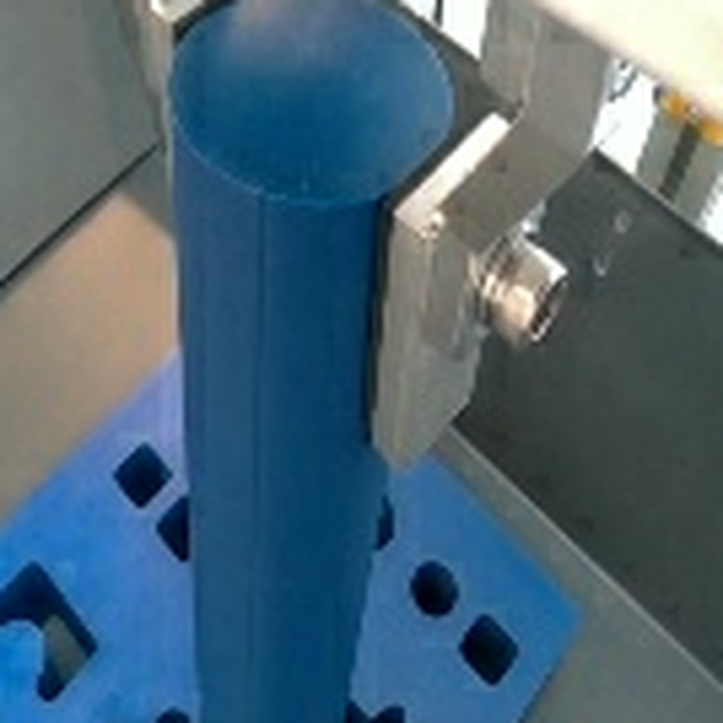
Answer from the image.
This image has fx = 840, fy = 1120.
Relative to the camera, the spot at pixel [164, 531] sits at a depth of 41.8 cm.
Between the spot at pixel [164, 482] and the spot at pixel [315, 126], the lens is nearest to the spot at pixel [315, 126].
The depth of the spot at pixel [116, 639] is 38.0 cm.
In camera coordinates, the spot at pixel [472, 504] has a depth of 43.4 cm.
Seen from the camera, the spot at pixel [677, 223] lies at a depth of 40.3 cm.
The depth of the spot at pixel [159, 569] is 39.9 cm.
